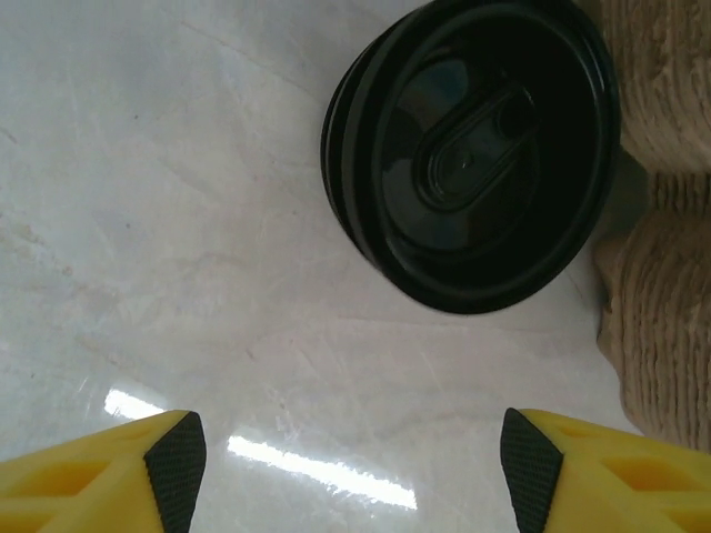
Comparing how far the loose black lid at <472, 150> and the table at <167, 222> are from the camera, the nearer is the loose black lid.
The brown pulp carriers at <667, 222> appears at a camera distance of 0.143 m.
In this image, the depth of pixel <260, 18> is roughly 0.157 m.
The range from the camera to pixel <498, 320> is 0.199 m.
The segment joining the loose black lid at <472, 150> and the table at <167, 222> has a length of 0.114 m.
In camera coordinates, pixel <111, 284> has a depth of 0.168 m.
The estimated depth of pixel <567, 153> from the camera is 0.137 m.
